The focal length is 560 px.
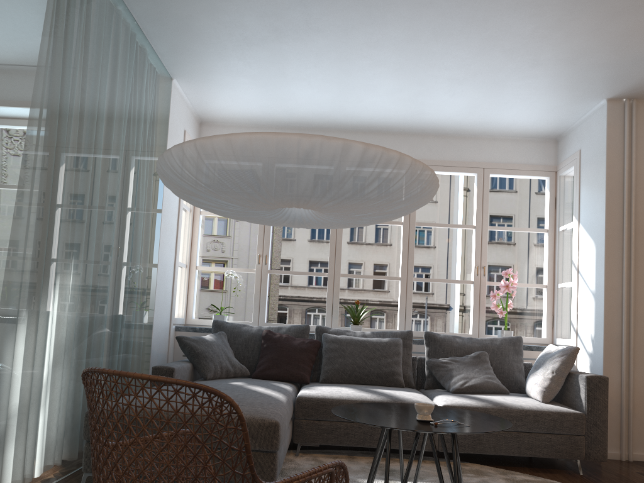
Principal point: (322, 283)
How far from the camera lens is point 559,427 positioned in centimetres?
363

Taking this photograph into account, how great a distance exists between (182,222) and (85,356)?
1188 inches

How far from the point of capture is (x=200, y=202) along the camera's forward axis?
2.89 metres

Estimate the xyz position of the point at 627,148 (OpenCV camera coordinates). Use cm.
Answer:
(238, -105, 433)

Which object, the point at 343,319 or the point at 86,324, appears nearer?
the point at 86,324

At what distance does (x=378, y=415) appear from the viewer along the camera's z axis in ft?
8.53

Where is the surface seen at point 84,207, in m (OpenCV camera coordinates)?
(-1.29, -0.41, 3.02)

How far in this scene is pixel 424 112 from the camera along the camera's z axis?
487 centimetres

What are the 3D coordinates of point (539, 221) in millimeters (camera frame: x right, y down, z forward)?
(20481, -5793, 52271)

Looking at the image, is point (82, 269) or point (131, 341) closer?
point (82, 269)

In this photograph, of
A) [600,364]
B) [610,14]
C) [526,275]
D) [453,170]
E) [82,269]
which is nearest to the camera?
[82,269]

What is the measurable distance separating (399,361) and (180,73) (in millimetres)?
2841

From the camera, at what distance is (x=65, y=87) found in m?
2.74

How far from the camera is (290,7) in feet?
11.1

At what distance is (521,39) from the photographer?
11.8 ft

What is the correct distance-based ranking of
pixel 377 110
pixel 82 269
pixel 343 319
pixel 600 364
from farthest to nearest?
pixel 343 319
pixel 377 110
pixel 600 364
pixel 82 269

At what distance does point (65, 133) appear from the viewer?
9.09 ft

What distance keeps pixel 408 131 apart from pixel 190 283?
8.34ft

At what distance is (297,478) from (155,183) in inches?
124

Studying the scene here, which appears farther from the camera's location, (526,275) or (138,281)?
(526,275)

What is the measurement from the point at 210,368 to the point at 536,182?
2126 inches

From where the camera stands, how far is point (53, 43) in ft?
8.57

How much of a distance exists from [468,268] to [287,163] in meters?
54.0
